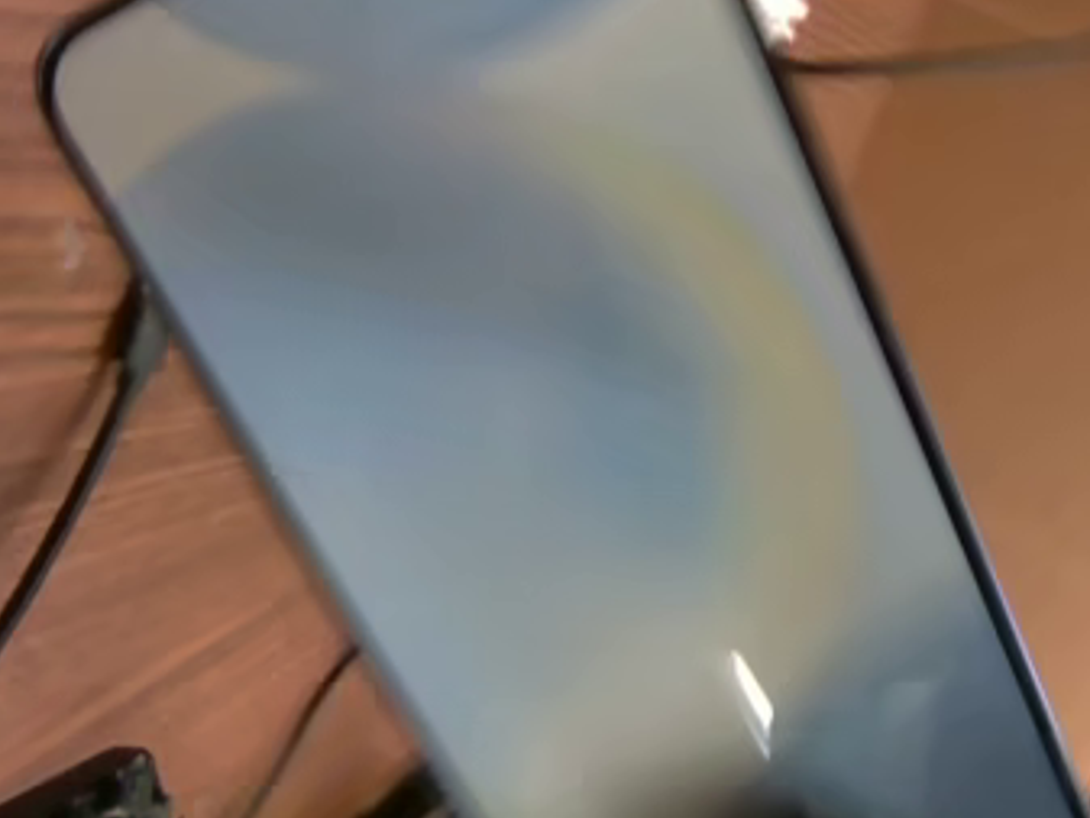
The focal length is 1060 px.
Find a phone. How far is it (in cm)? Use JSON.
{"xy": [438, 143], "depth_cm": 11.2}
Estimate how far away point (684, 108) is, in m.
0.110
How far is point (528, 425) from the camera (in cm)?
11.9
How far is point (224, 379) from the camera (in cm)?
12.0
